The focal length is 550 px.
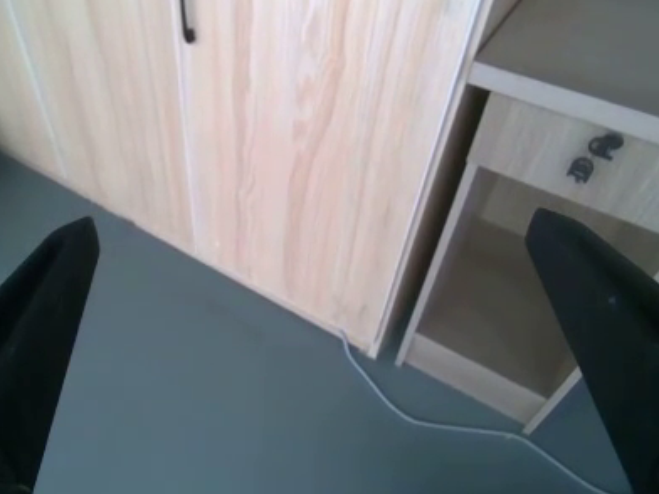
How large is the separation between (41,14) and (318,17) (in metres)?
0.550

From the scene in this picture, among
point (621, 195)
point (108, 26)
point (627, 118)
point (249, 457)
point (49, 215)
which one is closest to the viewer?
point (627, 118)

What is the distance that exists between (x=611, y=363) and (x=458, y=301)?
1056mm

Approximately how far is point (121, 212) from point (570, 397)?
1.019 m

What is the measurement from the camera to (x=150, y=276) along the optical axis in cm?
121.2

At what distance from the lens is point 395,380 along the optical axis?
3.724 feet

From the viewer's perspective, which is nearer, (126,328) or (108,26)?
(108,26)

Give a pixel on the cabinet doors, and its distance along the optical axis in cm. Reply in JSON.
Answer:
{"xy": [276, 111], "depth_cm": 83.6}

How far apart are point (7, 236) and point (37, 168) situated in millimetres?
183

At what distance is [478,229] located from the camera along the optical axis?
1255 millimetres

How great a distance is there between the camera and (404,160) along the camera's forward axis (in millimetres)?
796

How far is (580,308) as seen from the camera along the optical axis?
0.376 feet

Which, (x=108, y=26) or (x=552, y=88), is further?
(x=108, y=26)

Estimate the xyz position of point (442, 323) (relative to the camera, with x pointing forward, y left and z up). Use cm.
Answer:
(110.1, -21.1, -14.9)

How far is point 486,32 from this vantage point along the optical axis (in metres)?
0.675

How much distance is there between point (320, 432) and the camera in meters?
1.049

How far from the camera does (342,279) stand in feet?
3.317

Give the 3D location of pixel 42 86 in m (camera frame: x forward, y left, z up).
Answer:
(1.051, 0.576, 0.322)
